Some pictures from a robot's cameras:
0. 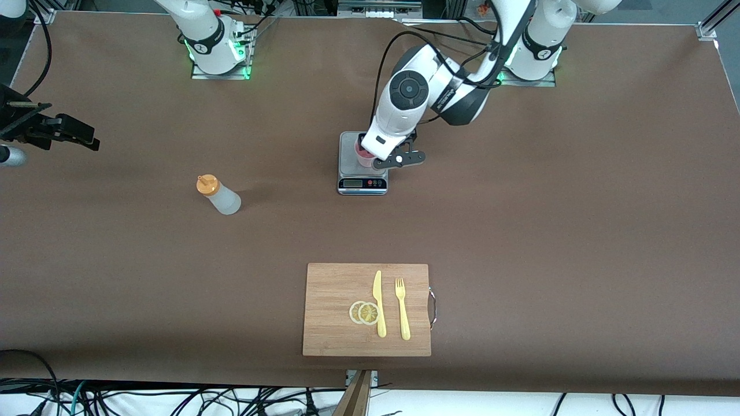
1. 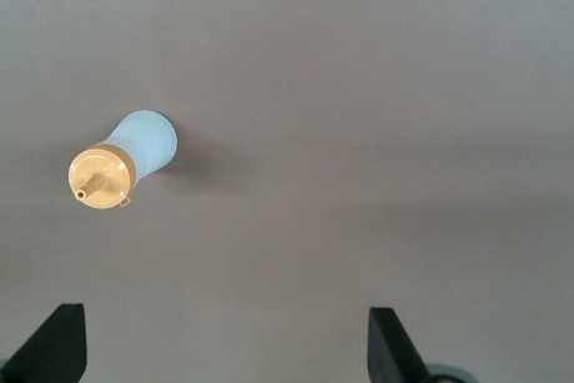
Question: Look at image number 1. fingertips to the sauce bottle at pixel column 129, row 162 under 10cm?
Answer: no

